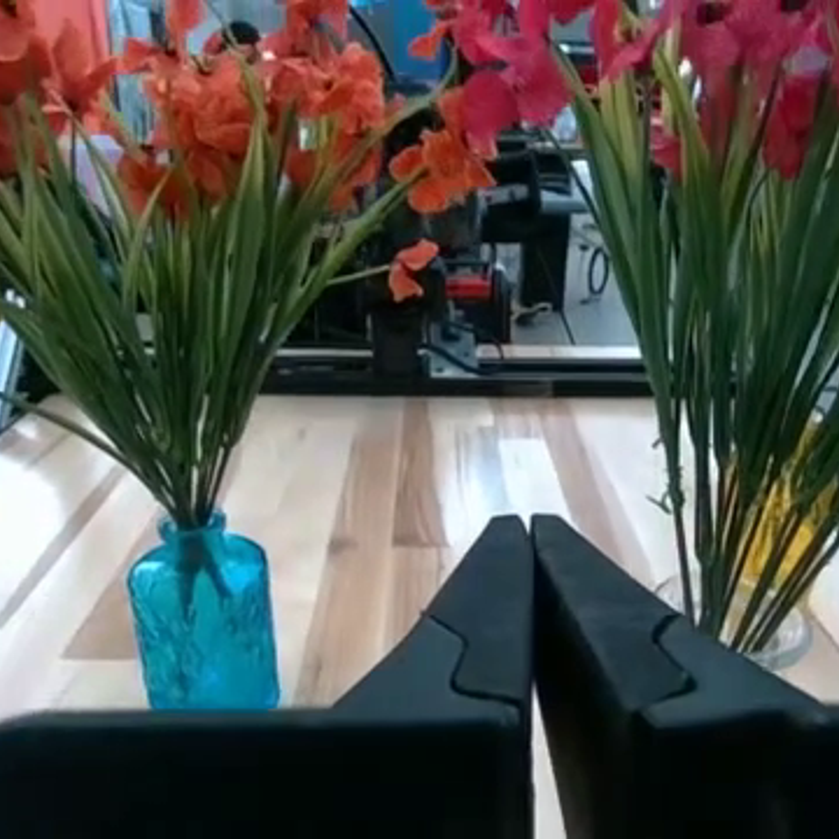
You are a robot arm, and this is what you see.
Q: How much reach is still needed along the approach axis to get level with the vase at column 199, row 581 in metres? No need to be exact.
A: 0.19 m
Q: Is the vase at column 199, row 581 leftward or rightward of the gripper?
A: left
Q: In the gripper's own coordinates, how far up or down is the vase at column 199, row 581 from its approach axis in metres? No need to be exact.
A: down 0.13 m
